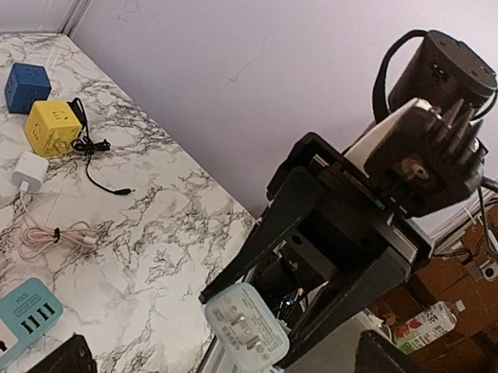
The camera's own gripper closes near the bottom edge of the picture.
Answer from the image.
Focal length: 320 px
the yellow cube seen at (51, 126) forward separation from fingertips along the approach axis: 321 mm
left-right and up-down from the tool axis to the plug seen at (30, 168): Left 243 mm, then down 38 mm
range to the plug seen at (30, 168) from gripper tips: 366 mm
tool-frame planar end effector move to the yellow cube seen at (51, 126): Left 230 mm, then up 4 mm
